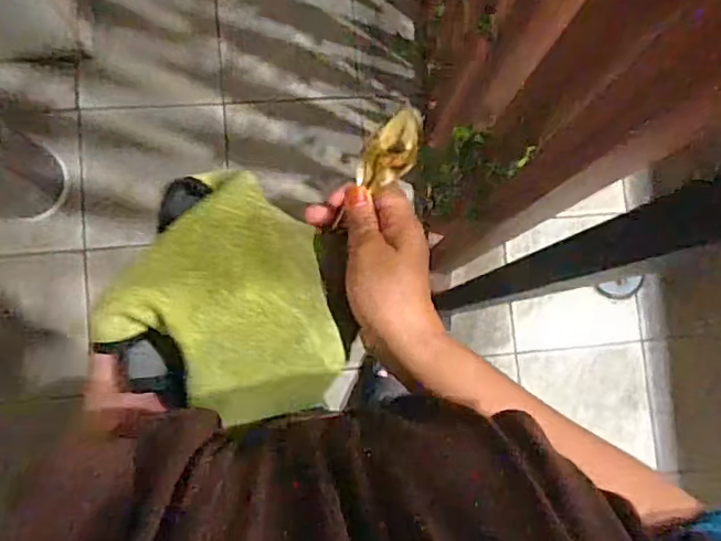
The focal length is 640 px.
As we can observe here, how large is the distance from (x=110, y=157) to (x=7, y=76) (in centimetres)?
24.8

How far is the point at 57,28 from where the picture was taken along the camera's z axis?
4.421 ft

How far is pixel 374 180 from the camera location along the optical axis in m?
0.429

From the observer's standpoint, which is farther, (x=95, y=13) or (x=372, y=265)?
(x=95, y=13)

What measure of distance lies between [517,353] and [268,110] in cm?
75.7

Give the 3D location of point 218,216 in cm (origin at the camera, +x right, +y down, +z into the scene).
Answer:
(-8.8, -3.3, 40.1)

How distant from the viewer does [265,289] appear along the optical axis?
15.50 inches

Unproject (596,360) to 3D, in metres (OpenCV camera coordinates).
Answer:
(0.507, 0.193, 1.338)

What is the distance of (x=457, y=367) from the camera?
0.384 meters

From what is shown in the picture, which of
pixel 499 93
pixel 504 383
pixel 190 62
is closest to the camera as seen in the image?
pixel 504 383

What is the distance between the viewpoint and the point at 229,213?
15.90 inches

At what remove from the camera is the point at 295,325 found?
399 mm

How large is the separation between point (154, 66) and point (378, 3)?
0.512m

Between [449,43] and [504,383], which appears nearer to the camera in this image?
[504,383]

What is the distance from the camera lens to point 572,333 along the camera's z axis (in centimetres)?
133.4

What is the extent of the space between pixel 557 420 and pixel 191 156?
3.907ft

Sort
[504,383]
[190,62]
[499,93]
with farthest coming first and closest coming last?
[190,62]
[499,93]
[504,383]

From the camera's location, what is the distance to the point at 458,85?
1.317m

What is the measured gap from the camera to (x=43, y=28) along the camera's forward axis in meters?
1.342

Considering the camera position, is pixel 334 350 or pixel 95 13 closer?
pixel 334 350

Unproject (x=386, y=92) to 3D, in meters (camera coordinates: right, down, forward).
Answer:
(0.060, -0.399, 1.425)

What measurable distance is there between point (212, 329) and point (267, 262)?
0.054 meters

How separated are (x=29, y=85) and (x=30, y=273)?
38.9 cm
